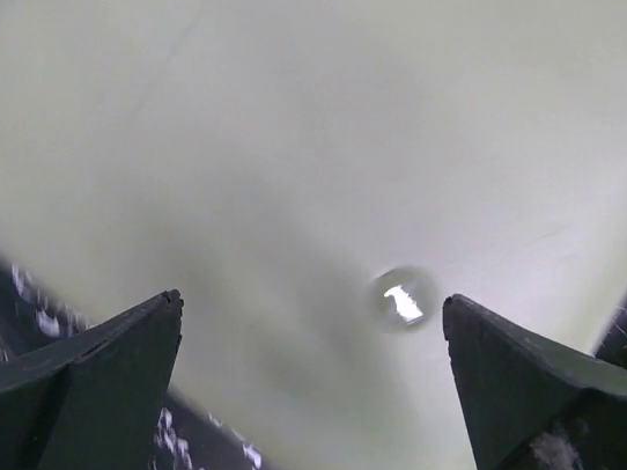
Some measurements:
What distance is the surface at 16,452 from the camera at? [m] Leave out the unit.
0.067
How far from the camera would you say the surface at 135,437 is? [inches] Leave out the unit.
4.4
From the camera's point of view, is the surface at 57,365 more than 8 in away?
no
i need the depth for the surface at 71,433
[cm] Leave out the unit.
8.2
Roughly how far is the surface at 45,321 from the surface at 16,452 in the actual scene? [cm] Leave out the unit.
43.0
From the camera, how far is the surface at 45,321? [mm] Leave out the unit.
436
